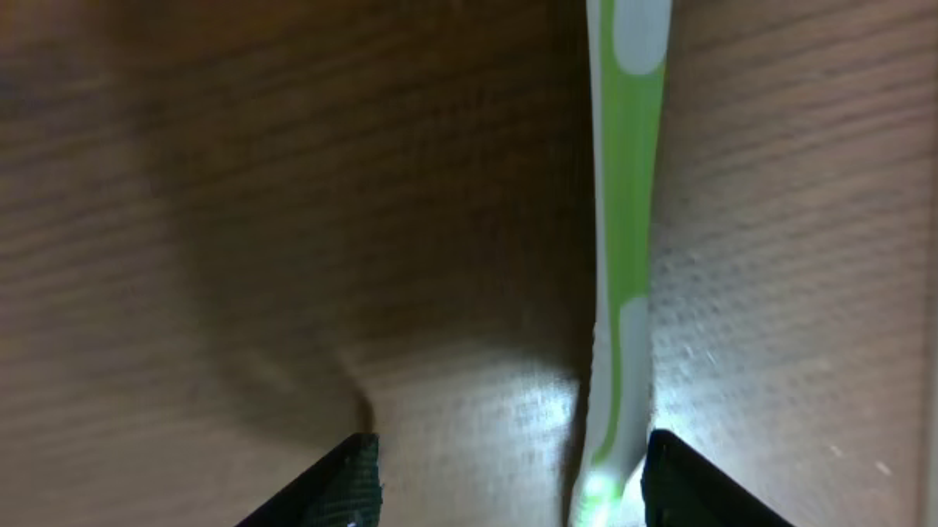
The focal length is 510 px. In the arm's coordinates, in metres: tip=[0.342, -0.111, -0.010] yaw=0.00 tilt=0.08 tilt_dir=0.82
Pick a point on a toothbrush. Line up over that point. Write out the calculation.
Toothbrush: pixel (622, 95)
Where the gripper would land: (494, 448)
Offset right in the picture ≈ 0.017 m
Offset up in the picture ≈ 0.064 m
Picture right, in the arm's axes = (cos(yaw), sin(yaw)) = (cos(0.00), sin(0.00)) = (1.000, 0.000)
Picture up, in the arm's axes = (-sin(yaw), cos(yaw)) = (0.000, 1.000)
Move = offset right × picture right + offset up × picture up = 0.017 × (1.000, 0.000) + 0.064 × (0.000, 1.000) = (0.017, 0.064) m
New position = tip + move = (0.342, -0.111) + (0.017, 0.064) = (0.359, -0.047) m
Distance to move = √(0.017² + 0.064²) = 0.066 m
Already lined up (within 0.02 m)? 0.066 ≥ 0.02, so no
